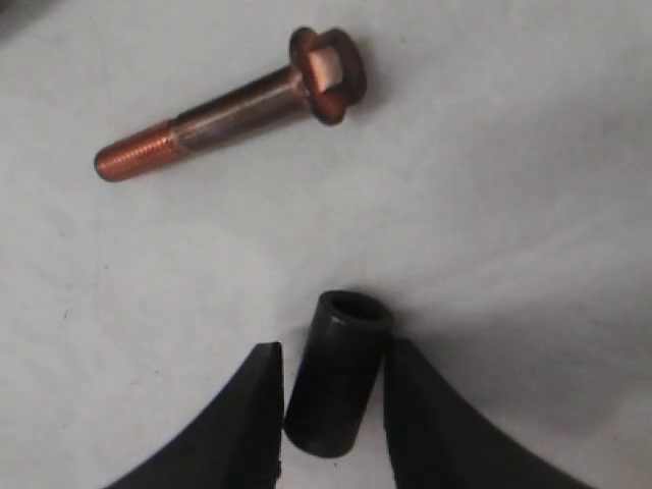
<question>Depth of the copper bolt at (x=235, y=102) from the viewer in centimetres? Format: JSON</question>
<answer>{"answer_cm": 10.9}</answer>
<question>depth from camera for the black sleeve at (x=336, y=387)
Measure in centimetres. Format: JSON</question>
<answer>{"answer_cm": 10.8}</answer>
<question>Taking point (x=466, y=67) as the closer one, how much farther is point (x=181, y=97) in centimetres? Format: JSON</question>
<answer>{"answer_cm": 2.3}</answer>
<question>How much distance separates the camera from point (x=550, y=425) in centimetres? Format: JSON</question>
<answer>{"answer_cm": 11.1}</answer>
<question>Of point (x=611, y=82) and point (x=325, y=182), which sits deeper in the scene? Format: JSON</question>
<answer>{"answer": "point (x=325, y=182)"}</answer>
<question>Is distance camera to point (x=451, y=315) smaller than 7.7cm? Format: JSON</question>
<answer>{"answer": false}</answer>
